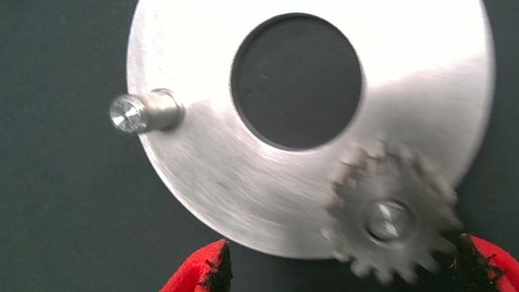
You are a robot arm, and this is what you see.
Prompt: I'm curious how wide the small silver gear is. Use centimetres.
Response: 3.4 cm

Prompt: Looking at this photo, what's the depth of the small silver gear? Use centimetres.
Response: 11.7 cm

